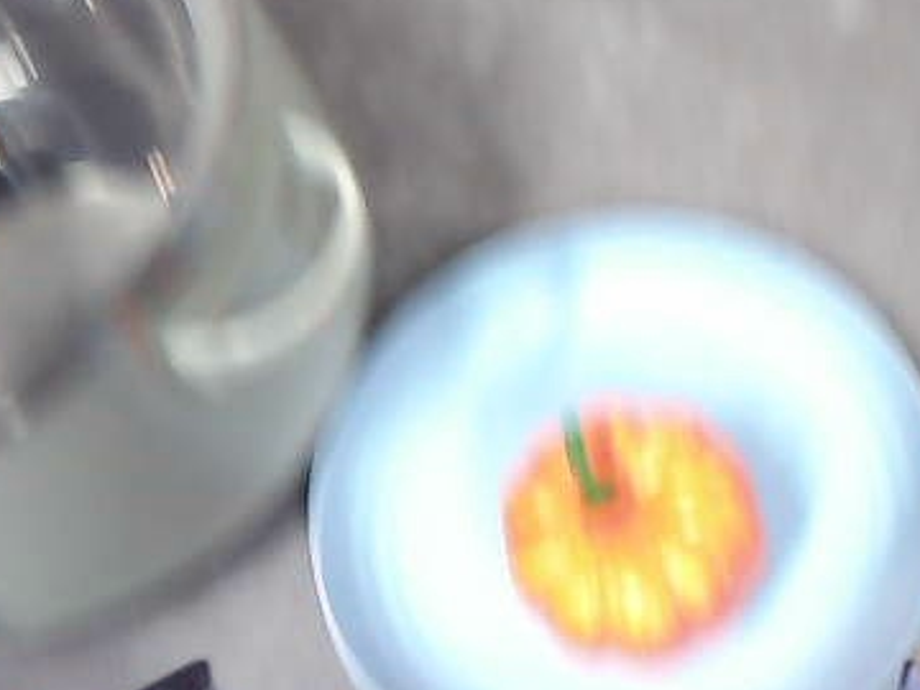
If the camera had to face away from the blue plate located at [637, 305], which way would it rotate, left or right? -> left
If you stood opposite the camera facing the lens, which side is the pumpkin located at [632, 522] on, right or left? -> left
If you counted objects on each side of the photo's vertical midline, which side's count, left or right, would leave out the blue plate located at [637, 305]? -> left
